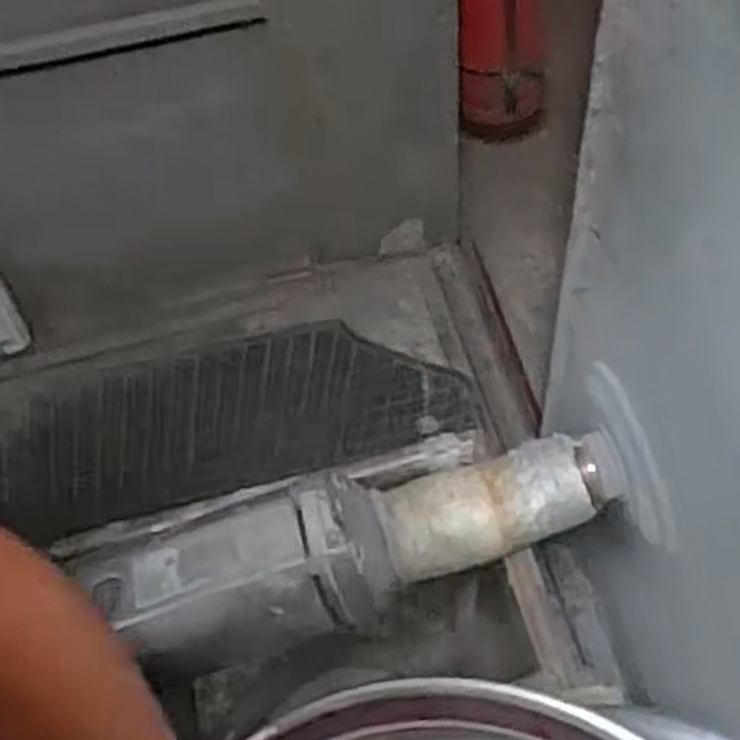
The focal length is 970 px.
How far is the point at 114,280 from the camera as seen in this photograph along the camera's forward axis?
1.710m

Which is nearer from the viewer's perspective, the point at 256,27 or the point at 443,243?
the point at 256,27

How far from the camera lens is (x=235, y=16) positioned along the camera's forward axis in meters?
1.280

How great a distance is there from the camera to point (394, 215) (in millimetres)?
1763

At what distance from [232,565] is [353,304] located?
112.0 centimetres

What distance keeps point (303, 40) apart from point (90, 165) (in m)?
0.397

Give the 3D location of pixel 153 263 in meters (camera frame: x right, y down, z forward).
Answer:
(-0.372, -0.187, 1.708)

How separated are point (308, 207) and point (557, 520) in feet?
3.773

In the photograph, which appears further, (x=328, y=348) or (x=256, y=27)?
(x=328, y=348)

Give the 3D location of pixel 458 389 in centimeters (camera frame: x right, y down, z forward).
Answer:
(14.3, 3.0, 156.1)

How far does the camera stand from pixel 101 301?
1711 millimetres

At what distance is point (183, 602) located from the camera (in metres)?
0.607

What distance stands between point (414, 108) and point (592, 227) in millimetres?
783

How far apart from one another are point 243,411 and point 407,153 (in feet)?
1.732

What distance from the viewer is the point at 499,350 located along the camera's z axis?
1.656m

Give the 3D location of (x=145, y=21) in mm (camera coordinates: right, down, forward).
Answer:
(-284, -441, 1219)

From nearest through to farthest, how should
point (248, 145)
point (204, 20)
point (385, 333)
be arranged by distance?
point (204, 20) < point (248, 145) < point (385, 333)

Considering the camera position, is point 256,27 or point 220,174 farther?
point 220,174

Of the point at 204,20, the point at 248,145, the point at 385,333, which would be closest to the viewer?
the point at 204,20

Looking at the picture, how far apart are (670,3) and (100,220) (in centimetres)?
118.0

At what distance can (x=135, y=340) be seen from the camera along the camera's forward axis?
66.47 inches

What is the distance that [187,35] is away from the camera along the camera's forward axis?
50.68 inches

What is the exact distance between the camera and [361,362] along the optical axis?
5.209 feet
